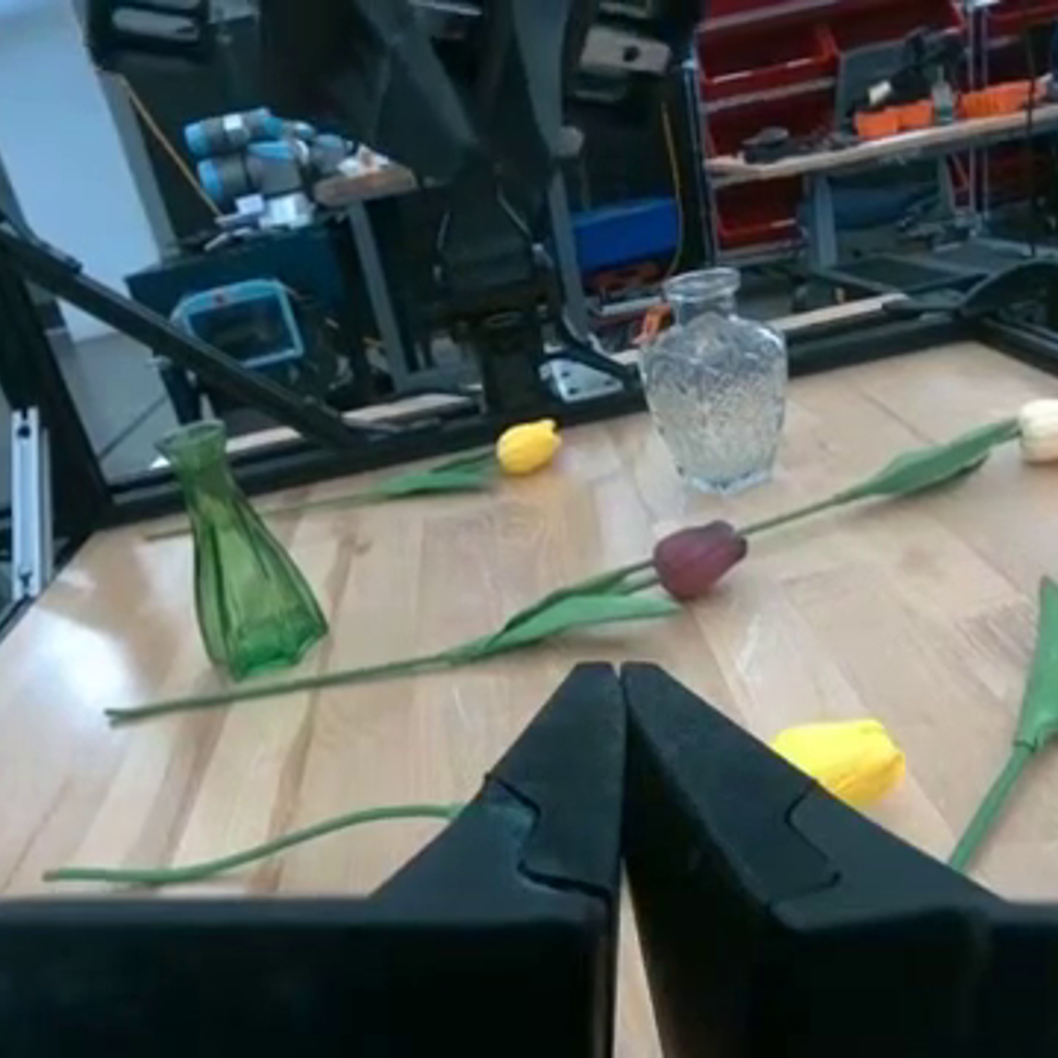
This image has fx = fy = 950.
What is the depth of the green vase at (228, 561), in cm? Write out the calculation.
Actual size ≈ 13.2 cm
Opposite edges: (166, 436), (280, 665)
Size in the image = √((280 − 166)² + (665 − 436)²) = 256 px
Distance = focal length × actual size ÷ size in the image = 950 × 13.2 ÷ 256 = 49.0 cm
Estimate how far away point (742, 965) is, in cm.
6.3
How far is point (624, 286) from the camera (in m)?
4.457
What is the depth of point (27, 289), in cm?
69.2
